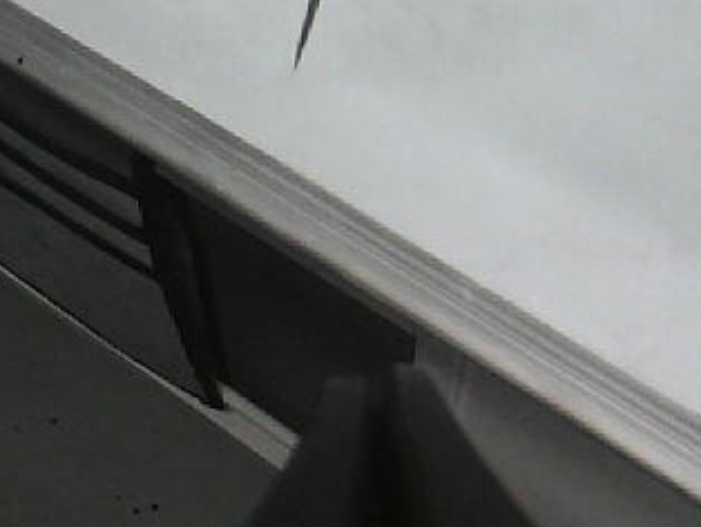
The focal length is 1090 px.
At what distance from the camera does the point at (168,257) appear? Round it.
21 inches
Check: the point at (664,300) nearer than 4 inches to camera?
no
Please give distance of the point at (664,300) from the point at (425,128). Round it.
3 inches
